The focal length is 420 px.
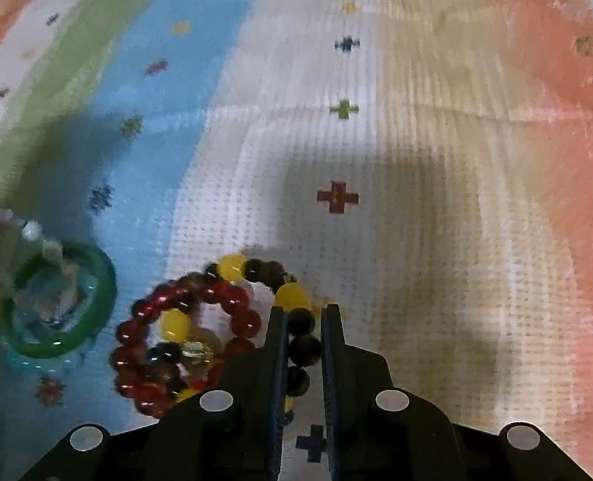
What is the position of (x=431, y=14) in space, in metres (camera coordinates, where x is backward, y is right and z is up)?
(-0.269, 0.100, 0.168)

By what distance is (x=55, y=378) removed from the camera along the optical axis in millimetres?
189

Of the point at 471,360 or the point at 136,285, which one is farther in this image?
the point at 136,285

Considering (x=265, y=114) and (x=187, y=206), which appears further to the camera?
(x=265, y=114)

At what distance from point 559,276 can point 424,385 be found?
0.273 feet

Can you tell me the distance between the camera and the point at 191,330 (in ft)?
0.608

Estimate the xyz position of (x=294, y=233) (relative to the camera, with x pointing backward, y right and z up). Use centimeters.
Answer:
(-20.2, -0.1, 0.3)

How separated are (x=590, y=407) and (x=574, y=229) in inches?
3.47

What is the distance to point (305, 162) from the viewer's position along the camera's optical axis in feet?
0.719

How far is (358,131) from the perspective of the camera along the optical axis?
22.3 cm

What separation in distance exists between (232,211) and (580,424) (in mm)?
197

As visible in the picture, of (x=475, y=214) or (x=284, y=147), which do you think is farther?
(x=284, y=147)

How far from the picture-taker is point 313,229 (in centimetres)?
20.1

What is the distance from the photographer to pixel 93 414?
179mm

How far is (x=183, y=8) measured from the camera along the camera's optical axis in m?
0.323

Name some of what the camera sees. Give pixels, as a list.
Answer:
- green bangle (67, 343)
- gold ring (200, 346)

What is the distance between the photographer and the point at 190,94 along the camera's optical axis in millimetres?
262

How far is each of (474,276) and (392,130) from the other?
0.300ft
